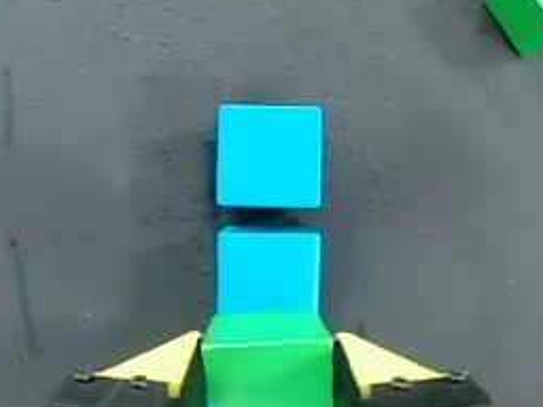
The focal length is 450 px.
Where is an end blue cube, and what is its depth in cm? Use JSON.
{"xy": [270, 155], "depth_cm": 12.8}
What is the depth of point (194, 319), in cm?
15.5
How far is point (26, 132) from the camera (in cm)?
15.9
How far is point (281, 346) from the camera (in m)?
0.095
